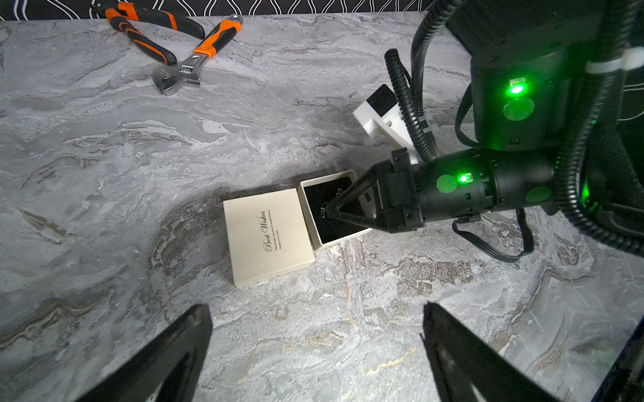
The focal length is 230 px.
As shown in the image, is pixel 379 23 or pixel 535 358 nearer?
pixel 535 358

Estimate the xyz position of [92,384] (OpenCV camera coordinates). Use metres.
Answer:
(-0.182, 0.147, 0.182)

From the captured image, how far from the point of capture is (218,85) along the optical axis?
13.43 inches

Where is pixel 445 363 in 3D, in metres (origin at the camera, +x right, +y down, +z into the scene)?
(0.047, 0.060, 0.082)

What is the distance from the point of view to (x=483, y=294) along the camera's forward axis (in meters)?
0.298

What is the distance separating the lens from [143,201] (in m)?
0.246

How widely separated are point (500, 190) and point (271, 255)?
203 mm

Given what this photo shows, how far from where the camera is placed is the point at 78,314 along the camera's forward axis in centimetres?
19.7

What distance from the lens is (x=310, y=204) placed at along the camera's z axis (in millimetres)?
270

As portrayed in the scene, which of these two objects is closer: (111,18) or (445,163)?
(445,163)

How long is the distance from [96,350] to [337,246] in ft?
0.780

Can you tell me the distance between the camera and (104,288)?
0.682 feet

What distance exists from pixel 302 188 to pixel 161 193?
15.9 centimetres

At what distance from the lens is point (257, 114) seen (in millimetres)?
335

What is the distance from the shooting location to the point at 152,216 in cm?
24.2

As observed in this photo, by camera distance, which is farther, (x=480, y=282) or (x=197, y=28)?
(x=197, y=28)

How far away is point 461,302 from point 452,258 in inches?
2.04

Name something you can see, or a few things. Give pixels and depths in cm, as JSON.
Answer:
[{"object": "bench", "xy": [139, 156], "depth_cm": 26.4}, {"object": "open drawer", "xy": [320, 193], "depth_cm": 28.0}, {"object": "sleeve", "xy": [268, 236], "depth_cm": 22.8}, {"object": "wrench", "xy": [198, 59], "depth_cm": 34.0}]
